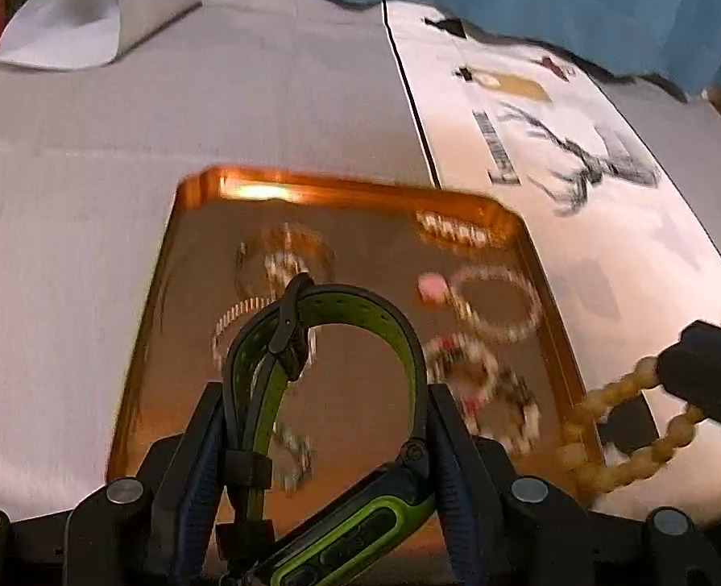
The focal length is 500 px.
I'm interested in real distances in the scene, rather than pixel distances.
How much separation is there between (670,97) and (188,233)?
824 mm

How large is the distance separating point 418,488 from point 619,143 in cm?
56.9

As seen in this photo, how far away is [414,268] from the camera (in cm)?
32.9

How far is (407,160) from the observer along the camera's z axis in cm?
40.9

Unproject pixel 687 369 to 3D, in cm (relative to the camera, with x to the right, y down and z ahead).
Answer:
(11.1, 2.7, 14.0)

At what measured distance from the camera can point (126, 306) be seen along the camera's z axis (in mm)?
271

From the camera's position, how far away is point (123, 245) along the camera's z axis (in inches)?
11.79

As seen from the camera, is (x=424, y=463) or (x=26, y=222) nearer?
(x=424, y=463)

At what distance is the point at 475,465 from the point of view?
8.3 cm

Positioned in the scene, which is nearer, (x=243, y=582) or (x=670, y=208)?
(x=243, y=582)

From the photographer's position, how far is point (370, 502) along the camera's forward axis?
88 mm

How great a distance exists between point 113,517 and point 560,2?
0.756 m

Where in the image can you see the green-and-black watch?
(331, 558)

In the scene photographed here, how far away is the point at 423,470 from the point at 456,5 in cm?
70.8

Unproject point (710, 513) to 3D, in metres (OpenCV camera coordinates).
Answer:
(0.235, 0.149, 0.247)

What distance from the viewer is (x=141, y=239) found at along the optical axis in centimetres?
30.4

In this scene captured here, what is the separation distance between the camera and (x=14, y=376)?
0.226 meters

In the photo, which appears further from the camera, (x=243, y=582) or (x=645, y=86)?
(x=645, y=86)
